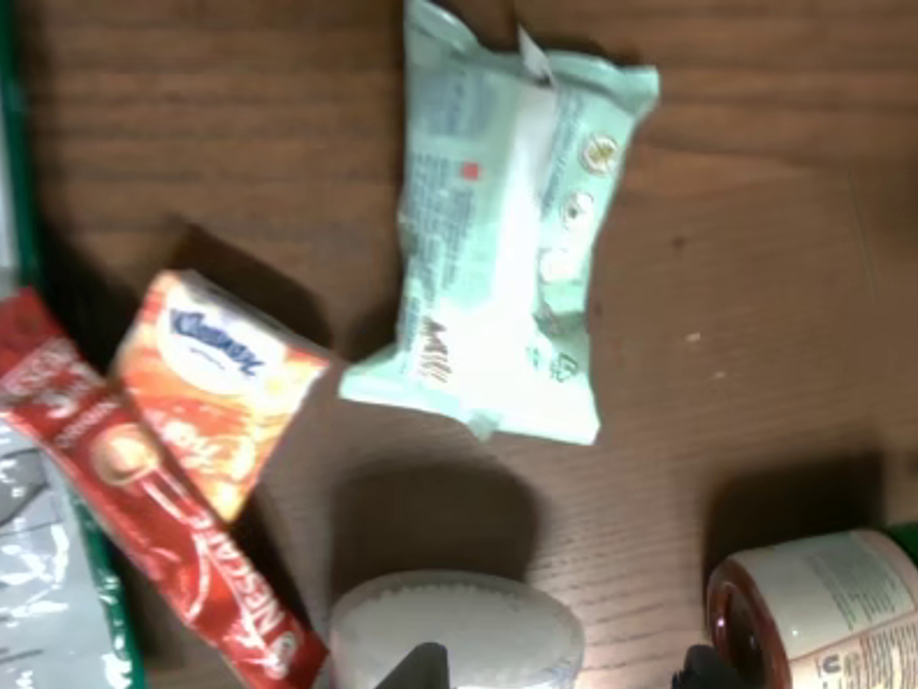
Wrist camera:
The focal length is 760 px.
Does hugging the right side of the frame give less or more clearance from the orange Kleenex packet at (219, 372) than hugging the left side?
Answer: more
If a spotlight sweeping sideways lit the orange Kleenex packet at (219, 372) first and then the red coffee stick at (59, 402), which way was it moving, right or left?
Answer: left
Suppose the right side of the image were blacked out. Would the red coffee stick at (59, 402) be hidden?
Answer: no
